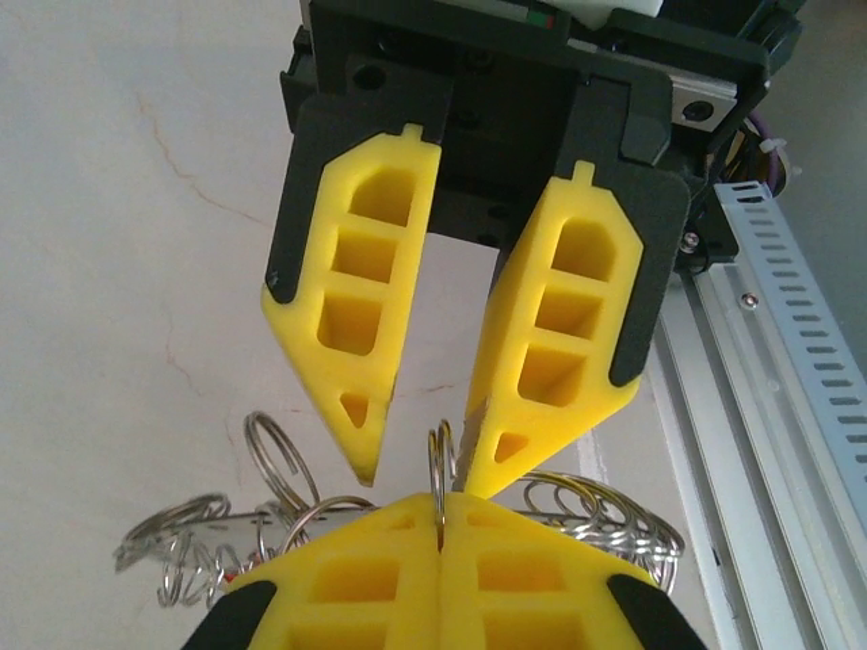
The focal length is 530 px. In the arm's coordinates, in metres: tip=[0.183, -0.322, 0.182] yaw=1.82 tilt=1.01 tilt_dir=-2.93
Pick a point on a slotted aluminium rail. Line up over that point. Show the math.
Slotted aluminium rail: at (791, 367)
Where the gripper would land: (428, 603)
Error right in the picture: about 0.212 m
Error up in the picture: about 0.119 m
Picture right, in the arm's axes = (cos(yaw), sin(yaw)) = (cos(1.82), sin(1.82)) = (-0.247, 0.969)
Picture up, in the arm's axes = (-sin(yaw), cos(yaw)) = (-0.969, -0.247)
Move = error right * picture right + error up * picture up = 0.212 * (-0.247, 0.969) + 0.119 * (-0.969, -0.247) = (-0.168, 0.176) m
New position = tip + move = (0.183, -0.322) + (-0.168, 0.176) = (0.015, -0.146) m
Length of the move = sqrt((-0.168)^2 + 0.176^2) = 0.243 m
Already lined up (within 0.02 m)? 0.243 >= 0.02, so no
